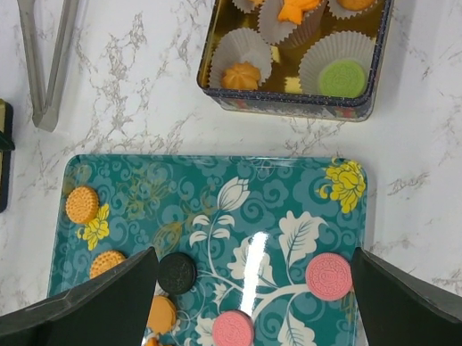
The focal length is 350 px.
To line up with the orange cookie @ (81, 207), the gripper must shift left.
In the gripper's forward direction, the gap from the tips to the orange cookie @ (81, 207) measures 8.1 in.
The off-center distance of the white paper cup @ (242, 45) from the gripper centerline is 0.5 in left.
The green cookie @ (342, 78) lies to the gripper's right.
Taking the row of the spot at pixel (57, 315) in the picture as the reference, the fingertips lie above it.
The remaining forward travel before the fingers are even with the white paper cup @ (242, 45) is 11.9 in.
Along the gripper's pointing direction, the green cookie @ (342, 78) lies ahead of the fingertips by 9.3 in.
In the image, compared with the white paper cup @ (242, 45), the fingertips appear lower.
